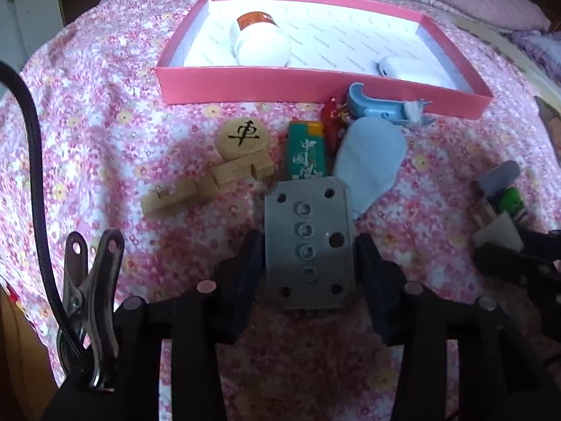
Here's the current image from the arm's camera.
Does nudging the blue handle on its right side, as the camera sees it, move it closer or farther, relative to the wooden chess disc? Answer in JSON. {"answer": "closer"}
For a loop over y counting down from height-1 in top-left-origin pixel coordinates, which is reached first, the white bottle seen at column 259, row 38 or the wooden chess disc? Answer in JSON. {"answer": "the wooden chess disc"}
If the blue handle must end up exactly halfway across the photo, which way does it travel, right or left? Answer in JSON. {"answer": "left"}
